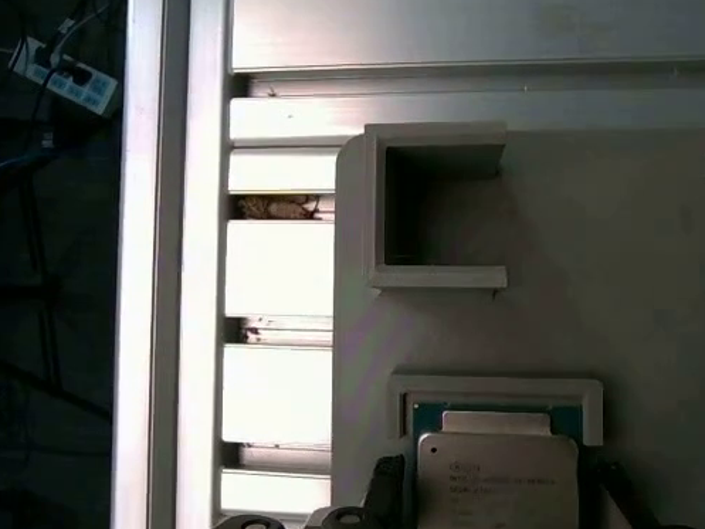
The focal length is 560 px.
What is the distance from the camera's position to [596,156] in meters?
0.159

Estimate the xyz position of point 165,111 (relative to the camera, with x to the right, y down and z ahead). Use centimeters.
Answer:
(-6.1, -5.0, 18.7)

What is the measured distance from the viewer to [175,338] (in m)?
0.187

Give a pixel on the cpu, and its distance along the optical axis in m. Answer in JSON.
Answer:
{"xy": [498, 505], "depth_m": 0.144}

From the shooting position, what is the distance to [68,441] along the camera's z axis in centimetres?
107.4

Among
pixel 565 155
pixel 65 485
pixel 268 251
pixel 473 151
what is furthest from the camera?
pixel 65 485

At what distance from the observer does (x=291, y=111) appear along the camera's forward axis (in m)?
0.182

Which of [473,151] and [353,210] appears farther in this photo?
[353,210]

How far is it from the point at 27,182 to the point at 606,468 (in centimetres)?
120.6

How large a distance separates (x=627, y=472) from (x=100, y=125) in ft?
3.716

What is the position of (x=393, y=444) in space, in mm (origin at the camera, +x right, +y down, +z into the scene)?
(12, 51, 158)

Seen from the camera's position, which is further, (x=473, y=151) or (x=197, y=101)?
(x=197, y=101)

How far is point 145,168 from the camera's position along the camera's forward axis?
7.35 inches

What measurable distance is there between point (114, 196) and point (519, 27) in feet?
3.400

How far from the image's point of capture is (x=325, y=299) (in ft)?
0.579

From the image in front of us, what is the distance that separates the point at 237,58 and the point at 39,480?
1.162m

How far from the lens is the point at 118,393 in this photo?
18.5 centimetres

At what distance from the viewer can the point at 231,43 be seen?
0.614 feet
